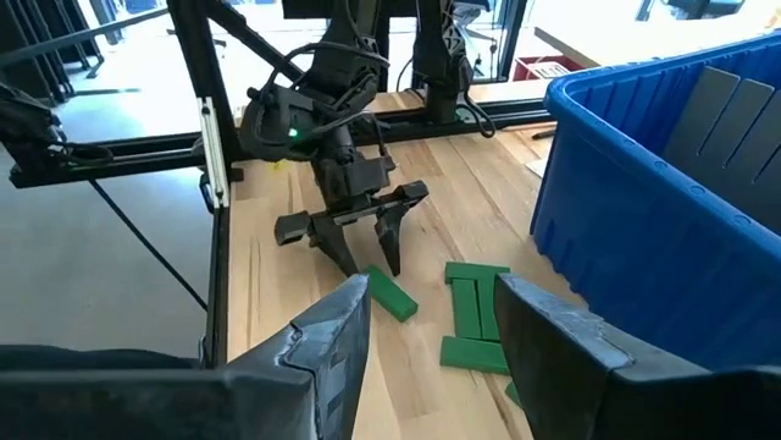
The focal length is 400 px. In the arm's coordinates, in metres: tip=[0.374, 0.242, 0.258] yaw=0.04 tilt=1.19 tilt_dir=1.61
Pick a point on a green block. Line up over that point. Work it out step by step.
Green block: at (465, 353)
Spot straight below the gripper: below the image
Error right in the image ≈ 0.059 m
Error up in the image ≈ 0.127 m
Image right, in the arm's axes = (cos(yaw), sin(yaw)) = (cos(0.04), sin(0.04)) = (0.999, 0.040)
Image up, in the arm's axes = (-sin(yaw), cos(yaw)) = (-0.040, 0.999)
Move = error right * image right + error up * image up = 0.059 * (0.999, 0.040) + 0.127 * (-0.040, 0.999) = (0.054, 0.129) m
Target = tip + move = (0.374, 0.242) + (0.054, 0.129) = (0.428, 0.371) m
Length of the move = sqrt(0.054^2 + 0.129^2) = 0.140 m
Lined up already (within 0.02 m)? 0.140 >= 0.02, so no
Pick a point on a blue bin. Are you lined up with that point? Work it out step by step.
Blue bin: at (668, 258)
Spot straight below the gripper: below the image
Error right in the image ≈ 0.200 m
Error up in the image ≈ 0.137 m
Image right, in the arm's axes = (cos(yaw), sin(yaw)) = (cos(0.04), sin(0.04)) = (0.999, 0.040)
Image up, in the arm's axes = (-sin(yaw), cos(yaw)) = (-0.040, 0.999)
Move = error right * image right + error up * image up = 0.200 * (0.999, 0.040) + 0.137 * (-0.040, 0.999) = (0.194, 0.145) m
Target = tip + move = (0.374, 0.242) + (0.194, 0.145) = (0.568, 0.387) m
Length of the move = sqrt(0.194^2 + 0.145^2) = 0.242 m
Lined up (within 0.02 m)? 0.242 >= 0.02, so no
